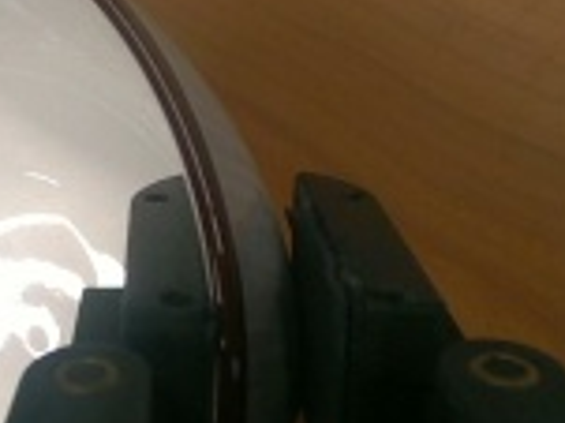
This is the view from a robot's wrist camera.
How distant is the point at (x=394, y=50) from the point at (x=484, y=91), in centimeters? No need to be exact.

roughly 2 cm

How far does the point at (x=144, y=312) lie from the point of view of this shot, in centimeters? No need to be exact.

roughly 7 cm

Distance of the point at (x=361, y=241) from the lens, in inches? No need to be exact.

roughly 3 in

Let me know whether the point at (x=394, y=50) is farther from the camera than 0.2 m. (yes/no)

no

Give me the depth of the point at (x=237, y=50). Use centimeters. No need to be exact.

roughly 16 cm

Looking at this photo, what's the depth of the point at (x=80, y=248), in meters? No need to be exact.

roughly 0.16 m

